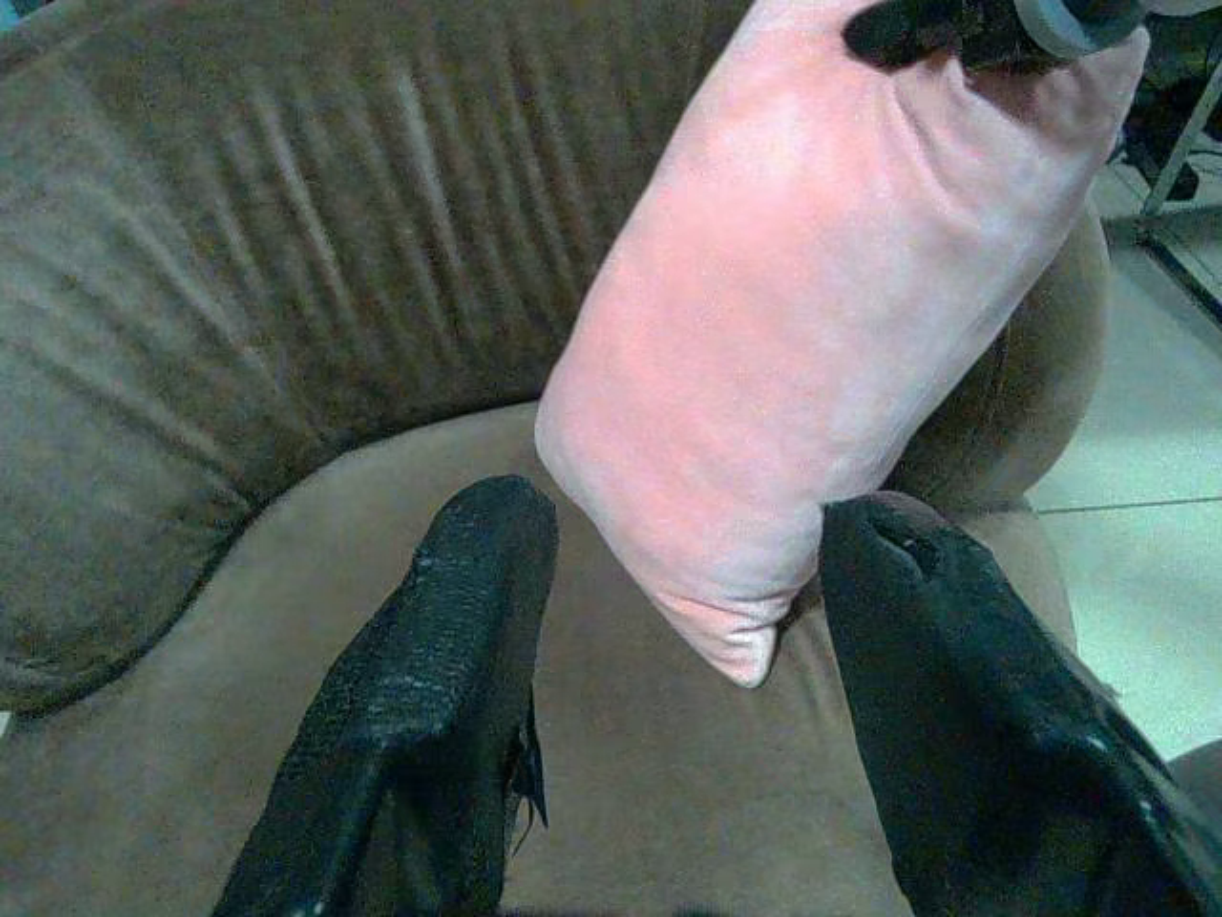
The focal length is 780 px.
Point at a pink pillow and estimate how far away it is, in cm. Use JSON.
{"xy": [842, 228], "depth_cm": 38.6}
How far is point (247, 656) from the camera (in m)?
0.549
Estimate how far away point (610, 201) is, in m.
0.603
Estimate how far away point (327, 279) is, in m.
0.602
